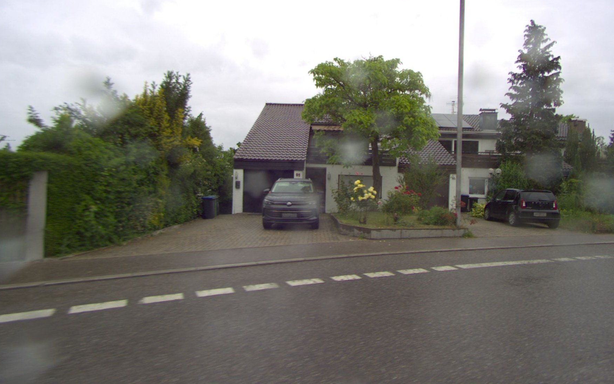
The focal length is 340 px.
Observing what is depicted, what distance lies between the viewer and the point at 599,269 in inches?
252

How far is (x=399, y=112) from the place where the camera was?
1362 cm

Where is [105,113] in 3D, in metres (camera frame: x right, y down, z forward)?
(-5.82, -2.18, 9.87)

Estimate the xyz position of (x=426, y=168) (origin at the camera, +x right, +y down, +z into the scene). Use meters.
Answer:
(4.12, -0.78, 11.90)

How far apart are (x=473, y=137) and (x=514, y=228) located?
15.0 metres

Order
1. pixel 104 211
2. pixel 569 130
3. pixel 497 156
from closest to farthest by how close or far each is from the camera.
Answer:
pixel 104 211
pixel 497 156
pixel 569 130

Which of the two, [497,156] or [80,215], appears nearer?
[80,215]

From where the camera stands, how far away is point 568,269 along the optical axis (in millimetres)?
6371

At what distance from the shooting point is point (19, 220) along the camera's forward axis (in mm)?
6142

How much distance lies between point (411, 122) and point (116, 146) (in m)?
10.7

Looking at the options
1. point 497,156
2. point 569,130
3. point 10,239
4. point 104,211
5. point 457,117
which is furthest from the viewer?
point 569,130

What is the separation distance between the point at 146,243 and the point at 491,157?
21.4 m

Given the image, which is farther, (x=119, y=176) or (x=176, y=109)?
(x=176, y=109)

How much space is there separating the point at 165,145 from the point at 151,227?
2.48 m

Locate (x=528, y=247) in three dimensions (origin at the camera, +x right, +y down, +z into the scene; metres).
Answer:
(5.52, 1.32, 8.59)

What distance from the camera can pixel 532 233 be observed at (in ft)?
36.0

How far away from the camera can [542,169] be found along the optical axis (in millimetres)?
19182

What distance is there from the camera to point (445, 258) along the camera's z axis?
7.04 metres

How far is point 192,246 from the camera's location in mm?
7173

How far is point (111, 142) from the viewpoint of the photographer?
8.45 meters

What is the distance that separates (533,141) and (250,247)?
18.7 metres

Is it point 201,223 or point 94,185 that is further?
point 201,223

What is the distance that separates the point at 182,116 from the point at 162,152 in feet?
4.46
